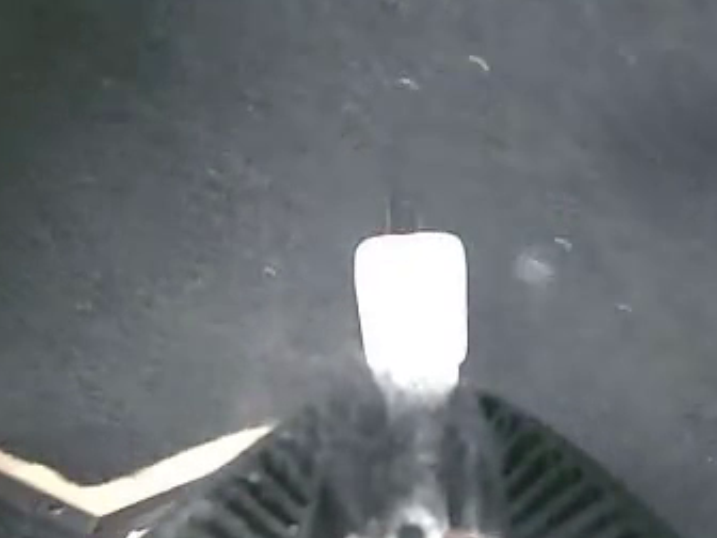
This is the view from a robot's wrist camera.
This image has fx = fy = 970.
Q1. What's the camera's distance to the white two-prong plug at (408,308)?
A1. Estimated at 126 millimetres.

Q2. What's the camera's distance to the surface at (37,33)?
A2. Estimated at 194 millimetres.

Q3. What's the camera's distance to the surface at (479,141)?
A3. Estimated at 190 millimetres.

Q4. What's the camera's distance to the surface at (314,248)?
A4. Estimated at 207 millimetres.

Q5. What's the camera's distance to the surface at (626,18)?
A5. Estimated at 174 millimetres.

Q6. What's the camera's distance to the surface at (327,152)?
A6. Estimated at 196 millimetres.

